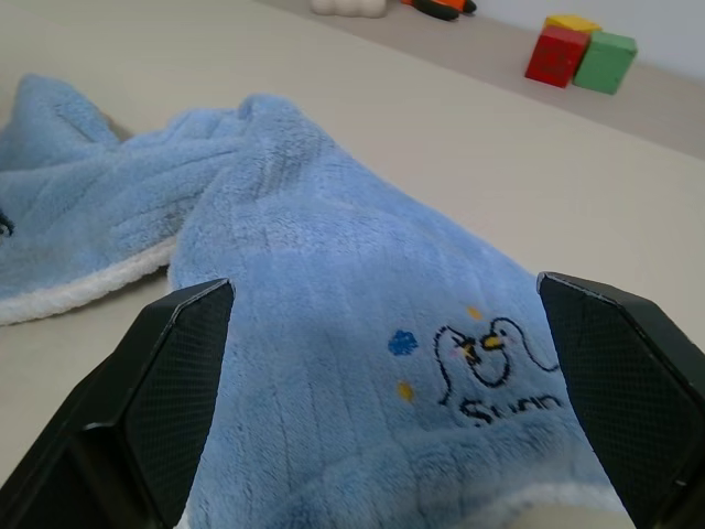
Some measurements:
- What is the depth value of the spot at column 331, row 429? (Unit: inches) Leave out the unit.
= 5.1
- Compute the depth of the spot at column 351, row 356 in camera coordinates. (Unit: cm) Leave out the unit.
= 14.6
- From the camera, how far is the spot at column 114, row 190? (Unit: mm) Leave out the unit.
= 182
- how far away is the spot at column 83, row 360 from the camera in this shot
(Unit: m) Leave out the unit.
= 0.159
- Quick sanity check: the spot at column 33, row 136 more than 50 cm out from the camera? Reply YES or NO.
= NO
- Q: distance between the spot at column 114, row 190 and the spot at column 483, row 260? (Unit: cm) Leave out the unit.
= 15.8
